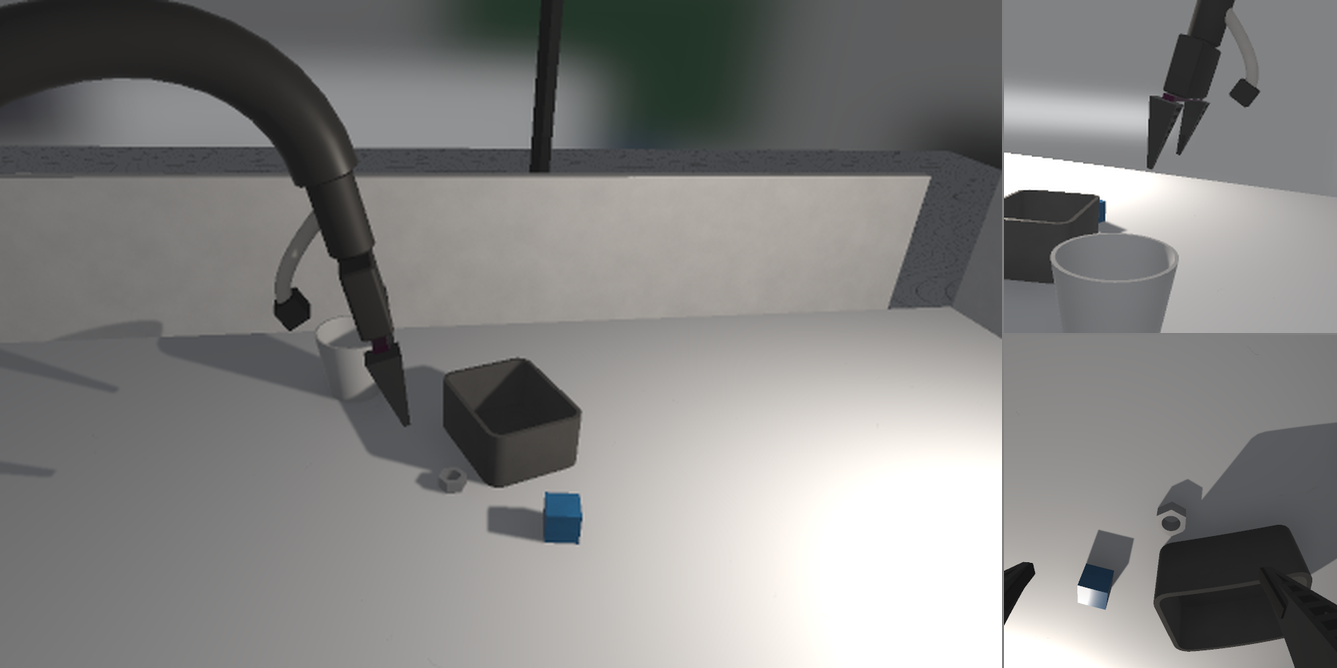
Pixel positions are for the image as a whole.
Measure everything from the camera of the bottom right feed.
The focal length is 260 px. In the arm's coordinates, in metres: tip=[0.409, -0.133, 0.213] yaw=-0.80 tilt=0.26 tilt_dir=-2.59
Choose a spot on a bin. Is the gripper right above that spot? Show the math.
Bin: at (1221, 572)
Going straight down, the gripper lands at: (1163, 461)
Gap right in the picture ≈ 0.052 m
Gap up in the picture ≈ -0.076 m
Picture right, in the arm's axes = (cos(yaw), sin(yaw)) = (cos(-0.80), sin(-0.80)) = (0.697, -0.717)
Picture up, in the arm's axes = (-sin(yaw), cos(yaw)) = (0.717, 0.697)
Move = gap right × picture right + gap up × picture up = 0.052 × (0.697, -0.717) + (-0.076) × (0.717, 0.697) = (-0.018, -0.090) m
Target = tip + move = (0.409, -0.133) + (-0.018, -0.090) = (0.391, -0.223) m
Distance to move = √((-0.018)² + (-0.090)²) = 0.092 m
Lined up (within 0.02 m)? 0.092 ≥ 0.02, so no
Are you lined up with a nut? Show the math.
Nut: at (1171, 525)
Going straight down, the gripper lands at: (1163, 461)
Gap right in the picture ≈ 0.009 m
Gap up in the picture ≈ -0.061 m
Picture right, in the arm's axes = (cos(yaw), sin(yaw)) = (cos(-0.80), sin(-0.80)) = (0.697, -0.717)
Picture up, in the arm's axes = (-sin(yaw), cos(yaw)) = (0.717, 0.697)
Move = gap right × picture right + gap up × picture up = 0.009 × (0.697, -0.717) + (-0.061) × (0.717, 0.697) = (-0.037, -0.049) m
Target = tip + move = (0.409, -0.133) + (-0.037, -0.049) = (0.372, -0.182) m
Distance to move = √((-0.037)² + (-0.049)²) = 0.061 m
Lined up (within 0.02 m)? 0.061 ≥ 0.02, so no
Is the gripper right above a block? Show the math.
Block: at (1095, 586)
Going straight down, the gripper lands at: (1163, 461)
Gap right in the picture ≈ -0.071 m
Gap up in the picture ≈ -0.130 m
Picture right, in the arm's axes = (cos(yaw), sin(yaw)) = (cos(-0.80), sin(-0.80)) = (0.697, -0.717)
Picture up, in the arm's axes = (-sin(yaw), cos(yaw)) = (0.717, 0.697)
Move = gap right × picture right + gap up × picture up = -0.071 × (0.697, -0.717) + (-0.130) × (0.717, 0.697) = (-0.143, -0.040) m
Target = tip + move = (0.409, -0.133) + (-0.143, -0.040) = (0.266, -0.173) m
Distance to move = √((-0.143)² + (-0.040)²) = 0.148 m
Lined up (within 0.02 m)? 0.148 ≥ 0.02, so no
